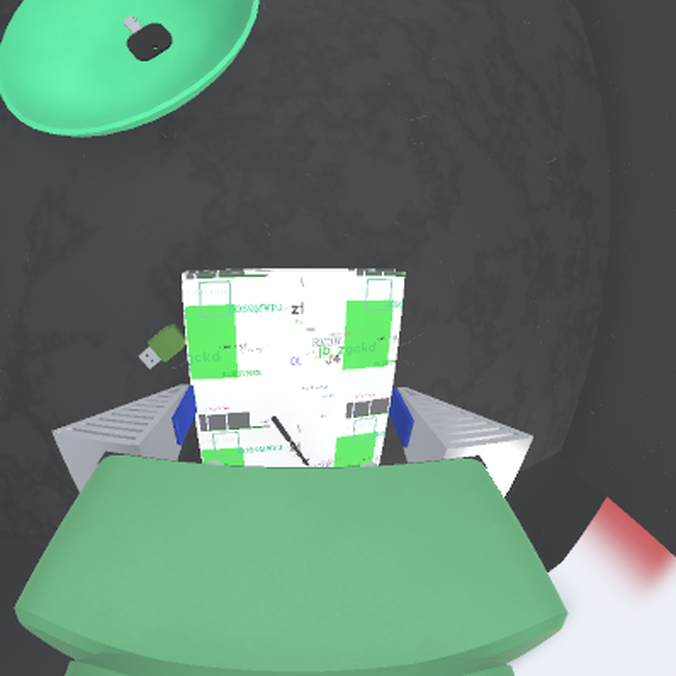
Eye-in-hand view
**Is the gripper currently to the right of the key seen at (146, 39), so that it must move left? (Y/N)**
Y

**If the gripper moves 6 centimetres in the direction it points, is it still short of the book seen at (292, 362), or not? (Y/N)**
Y

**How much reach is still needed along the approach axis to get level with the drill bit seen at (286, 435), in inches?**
The forward offset of the drill bit seen at (286, 435) from the gripper's fingertips along the gripper's pointing direction is 3.5 inches.

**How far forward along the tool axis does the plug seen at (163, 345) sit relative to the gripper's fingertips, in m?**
In the gripper's forward direction, the gap from the tips to the plug seen at (163, 345) measures 0.088 metres.

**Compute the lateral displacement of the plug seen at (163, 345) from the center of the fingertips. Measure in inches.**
Relative to the jaws, the side-to-side position of the plug seen at (163, 345) is 3.4 inches to the left.

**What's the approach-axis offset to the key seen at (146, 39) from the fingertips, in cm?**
Moving straight along its axis, the tool tip reaches the level of the key seen at (146, 39) after 9.6 centimetres.

